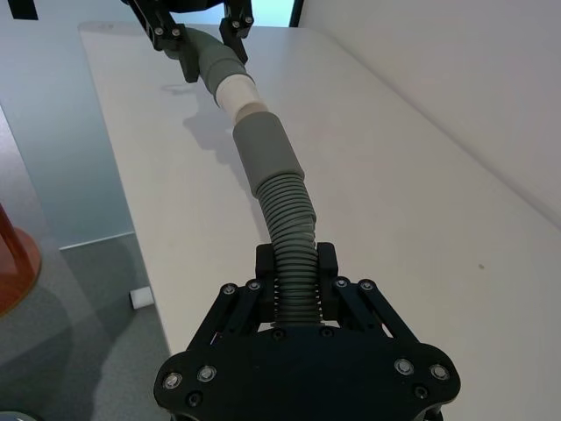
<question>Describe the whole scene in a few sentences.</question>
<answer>Two black grippers hold opposite ends of a grey tube assembly with a ribbed hose section and a pale middle piece, above a plain white surface. A grey floor is visible to the left, with part of a reddish-orange object and a small white block on it. A bright patch shows at the top of the view.</answer>
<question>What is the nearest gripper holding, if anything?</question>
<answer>A grey ribbed hose</answer>
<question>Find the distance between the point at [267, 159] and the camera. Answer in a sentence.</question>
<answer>As far as I can tell, the point at [267, 159] is 19.1 centimeters from the camera.</answer>
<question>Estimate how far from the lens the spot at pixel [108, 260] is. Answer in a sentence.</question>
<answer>Looking through the camera, the spot at pixel [108, 260] is about 132.3 centimeters away.</answer>
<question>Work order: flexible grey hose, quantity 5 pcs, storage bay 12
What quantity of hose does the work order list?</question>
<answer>5 pcs</answer>
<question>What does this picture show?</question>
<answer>It shows a close view from a robot's gripper of a grey flexible tube held between two black grippers over a white surface.</answer>
